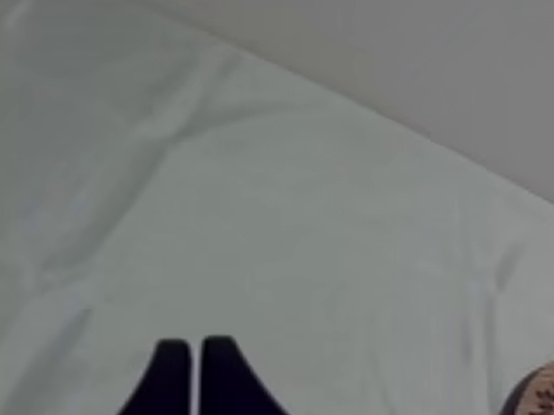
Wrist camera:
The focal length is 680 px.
Tell me the distance from the camera to the point at (80, 54). -> 0.56 m.
Of the point at (148, 247) and the point at (280, 181), which has the smaller depth? -> The point at (148, 247).
Can you tell if the point at (403, 339) is closer to the camera than the point at (341, 171)? -> Yes.
Which sits closer to the camera, the point at (327, 323) or the point at (426, 129), in this frame? -> The point at (327, 323).
Straight-line distance, the point at (426, 129) to the point at (403, 339)? -> 0.30 m.
Quick check: how far is the point at (148, 247) from the point at (341, 171)? -> 0.21 m.
